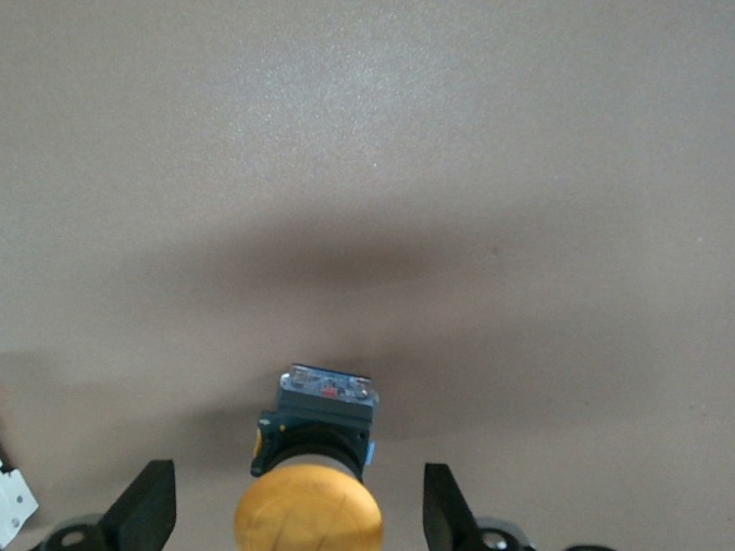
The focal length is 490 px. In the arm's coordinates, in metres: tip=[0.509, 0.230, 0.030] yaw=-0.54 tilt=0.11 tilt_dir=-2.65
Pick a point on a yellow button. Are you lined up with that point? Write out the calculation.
Yellow button: pixel (307, 535)
Spot straight below the gripper: (303, 481)
Offset right in the image ≈ 0.005 m
Offset up in the image ≈ 0.010 m (measured parallel to the ground, though from here the point appears below the landing spot)
Image right, in the arm's axes = (cos(yaw), sin(yaw)) = (cos(-0.54), sin(-0.54)) = (0.858, -0.514)
Image up, in the arm's axes = (-sin(yaw), cos(yaw)) = (0.514, 0.858)
Move = offset right × image right + offset up × image up = 0.005 × (0.858, -0.514) + 0.010 × (0.514, 0.858) = (0.009, 0.006) m
New position = tip + move = (0.509, 0.230) + (0.009, 0.006) = (0.518, 0.236) m
Distance to move = √(0.009² + 0.006²) = 0.011 m
Lined up (within 0.02 m)? 0.011 < 0.02, so yes
